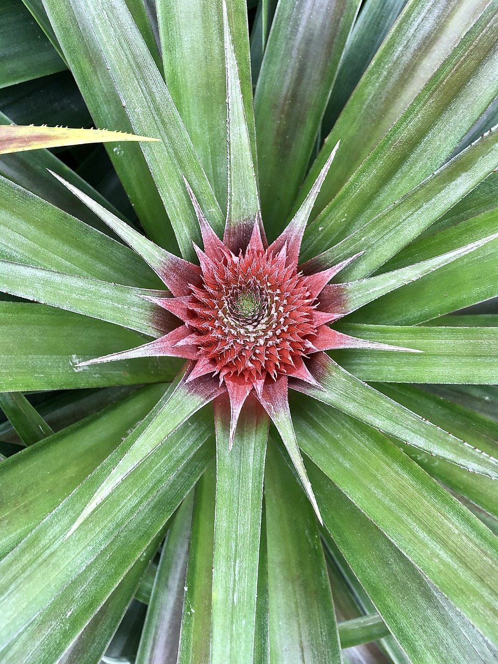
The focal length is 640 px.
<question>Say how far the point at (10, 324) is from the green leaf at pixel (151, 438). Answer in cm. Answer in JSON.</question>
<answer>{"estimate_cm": 12.3}</answer>
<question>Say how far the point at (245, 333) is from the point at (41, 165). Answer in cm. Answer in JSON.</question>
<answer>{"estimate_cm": 20.2}</answer>
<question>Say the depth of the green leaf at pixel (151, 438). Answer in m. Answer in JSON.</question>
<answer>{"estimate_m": 0.276}</answer>
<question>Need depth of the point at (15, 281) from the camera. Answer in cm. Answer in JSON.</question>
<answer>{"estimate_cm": 29.9}</answer>
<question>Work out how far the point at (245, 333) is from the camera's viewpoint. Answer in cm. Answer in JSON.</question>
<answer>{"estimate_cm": 29.9}</answer>
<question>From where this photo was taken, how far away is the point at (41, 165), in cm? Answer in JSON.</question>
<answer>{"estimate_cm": 40.9}</answer>
